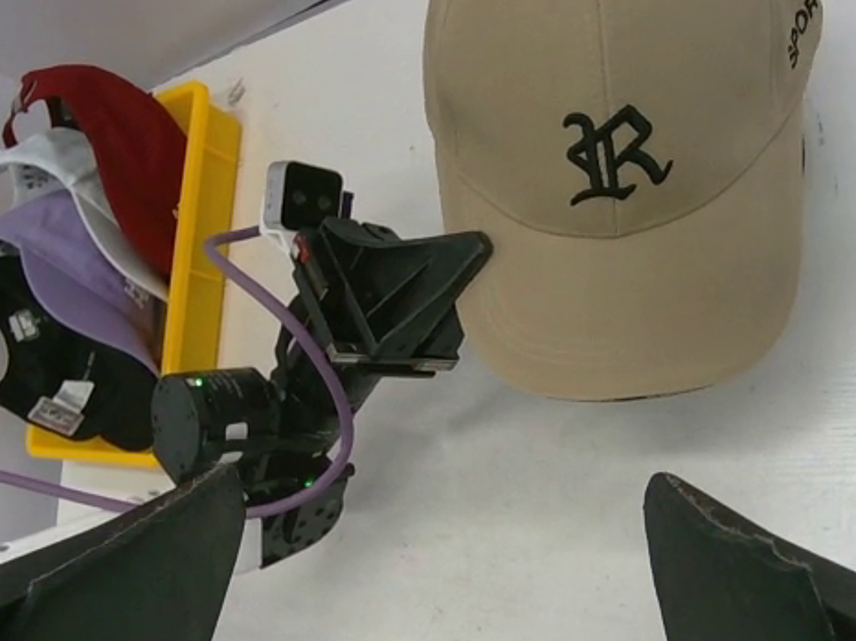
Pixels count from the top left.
1. If the brim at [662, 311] switched sides relative to the gripper, would it end up on the camera's right?
No
2. If a spotlight crossed the photo starting at the left edge, would it light the brim before or after lighting the centre?
After
3. Rejecting the object shown higher in the frame, which of the brim or the tan cap at [616, 92] would be chosen?
The brim
